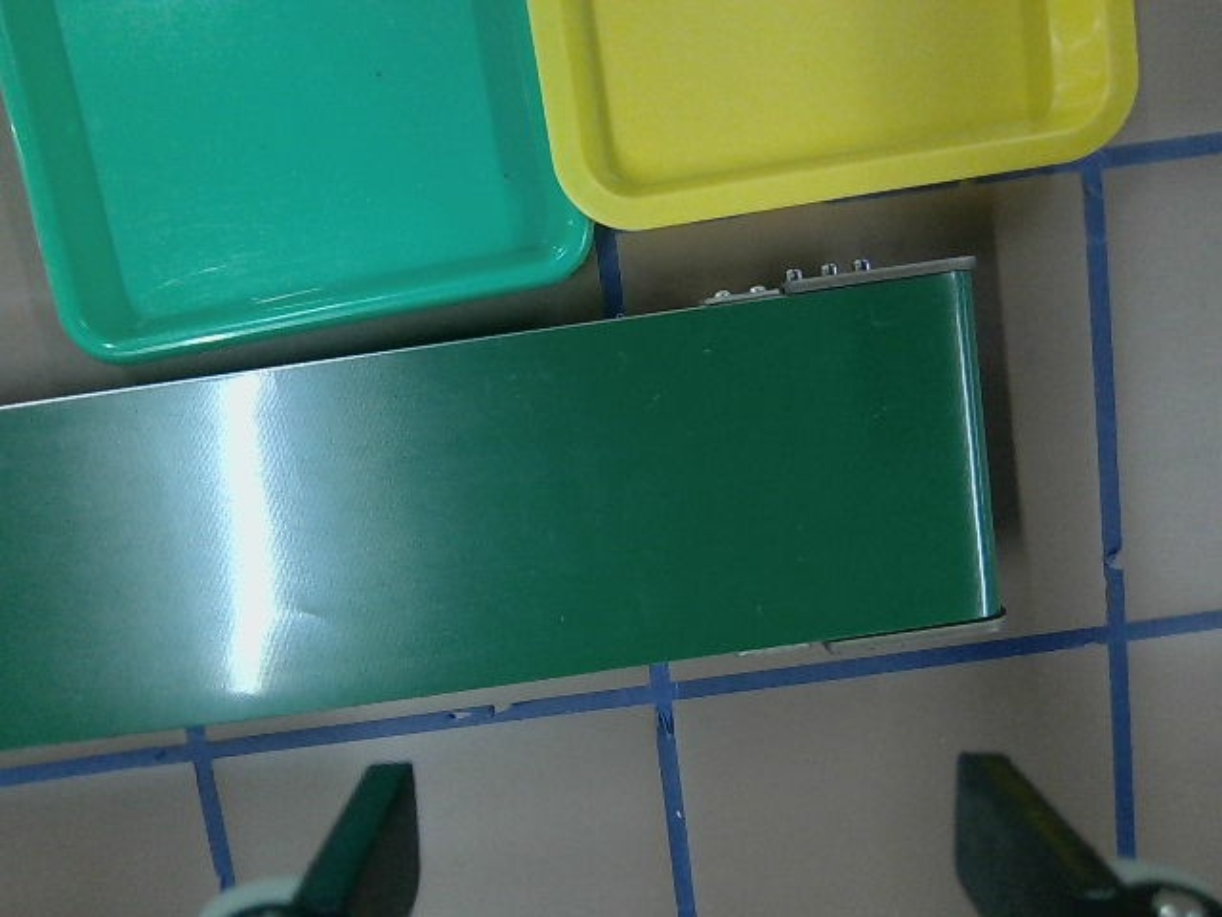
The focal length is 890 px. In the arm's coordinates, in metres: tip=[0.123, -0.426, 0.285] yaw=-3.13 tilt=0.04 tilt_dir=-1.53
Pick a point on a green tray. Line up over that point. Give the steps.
Green tray: pixel (270, 167)
Going straight down, the gripper lands at: (645, 555)
Error right in the picture: about -0.174 m
Error up in the picture: about 0.181 m
Picture right, in the arm's axes = (cos(yaw), sin(yaw)) = (cos(-3.13), sin(-3.13)) = (-1.000, -0.012)
Picture up, in the arm's axes = (-sin(yaw), cos(yaw)) = (0.012, -1.000)
Move = error right * picture right + error up * picture up = -0.174 * (-1.000, -0.012) + 0.181 * (0.012, -1.000) = (0.176, -0.179) m
Goal = tip + move = (0.123, -0.426) + (0.176, -0.179) = (0.299, -0.605) m
Length of the move = sqrt(0.176^2 + (-0.179)^2) = 0.251 m
Lined up before the move (within 0.02 m)? 0.251 >= 0.02, so no
